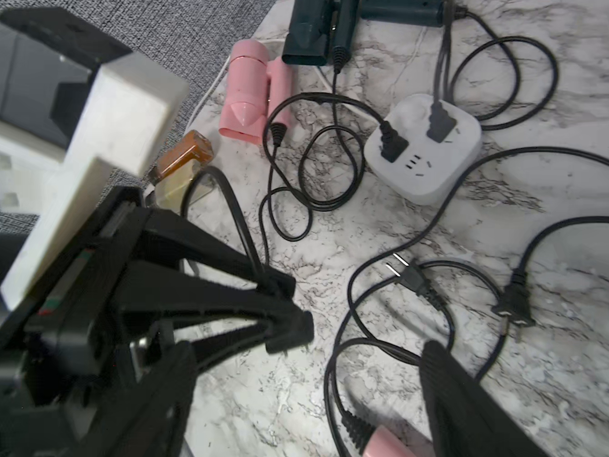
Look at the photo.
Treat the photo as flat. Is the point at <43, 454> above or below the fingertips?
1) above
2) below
2) below
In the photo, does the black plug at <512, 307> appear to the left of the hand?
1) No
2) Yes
1) No
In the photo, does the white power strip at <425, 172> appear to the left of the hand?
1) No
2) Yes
1) No
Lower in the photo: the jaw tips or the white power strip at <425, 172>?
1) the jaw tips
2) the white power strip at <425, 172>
1) the jaw tips
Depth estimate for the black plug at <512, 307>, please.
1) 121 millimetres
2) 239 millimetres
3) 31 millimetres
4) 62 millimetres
2) 239 millimetres
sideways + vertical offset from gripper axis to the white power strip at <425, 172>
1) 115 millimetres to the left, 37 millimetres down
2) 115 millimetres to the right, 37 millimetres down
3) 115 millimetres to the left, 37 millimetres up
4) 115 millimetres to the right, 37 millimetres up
2) 115 millimetres to the right, 37 millimetres down
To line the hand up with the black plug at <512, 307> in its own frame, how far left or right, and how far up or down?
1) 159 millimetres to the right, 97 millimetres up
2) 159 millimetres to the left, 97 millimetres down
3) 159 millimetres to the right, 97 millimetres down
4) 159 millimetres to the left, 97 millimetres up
3) 159 millimetres to the right, 97 millimetres down
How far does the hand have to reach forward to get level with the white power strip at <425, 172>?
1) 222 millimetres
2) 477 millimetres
1) 222 millimetres
